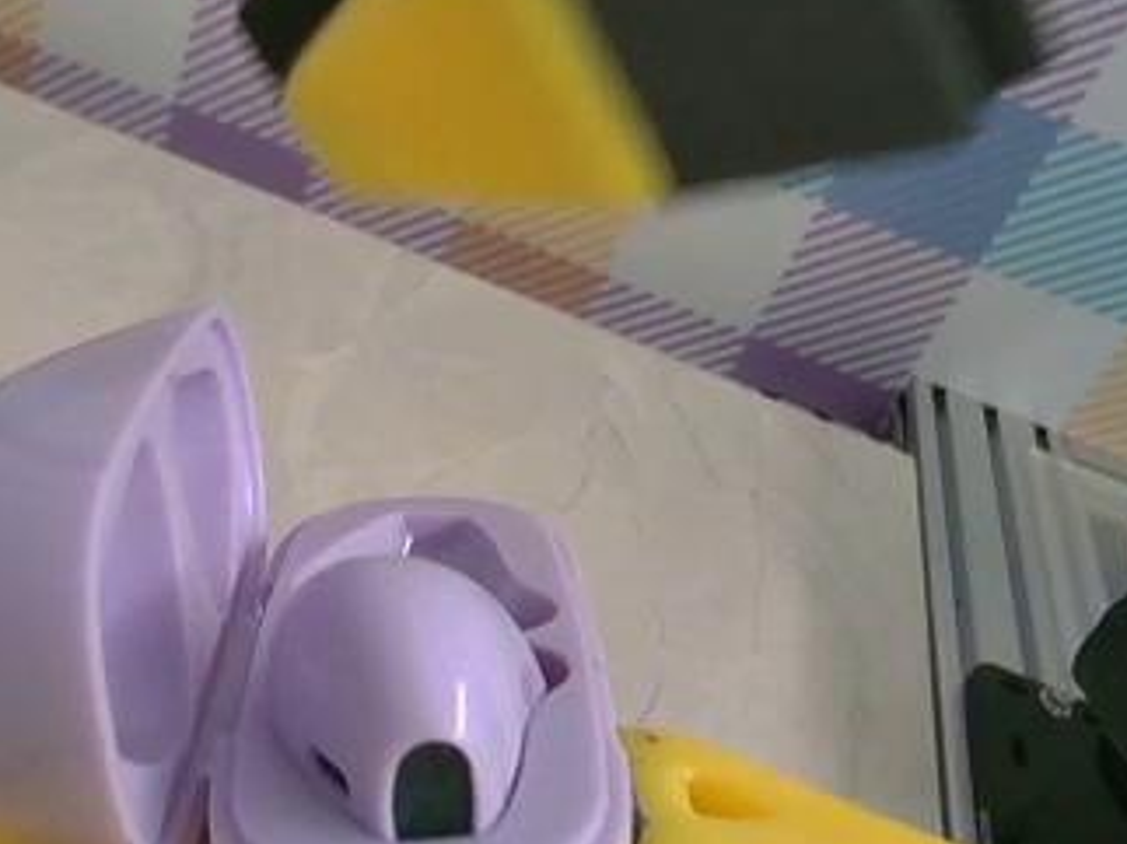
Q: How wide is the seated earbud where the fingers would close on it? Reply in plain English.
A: It measures about 1.4cm.
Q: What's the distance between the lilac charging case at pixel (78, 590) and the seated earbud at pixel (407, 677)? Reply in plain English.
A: They're about 1.5cm apart.
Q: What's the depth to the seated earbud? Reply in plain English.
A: Looks like 6.2cm.
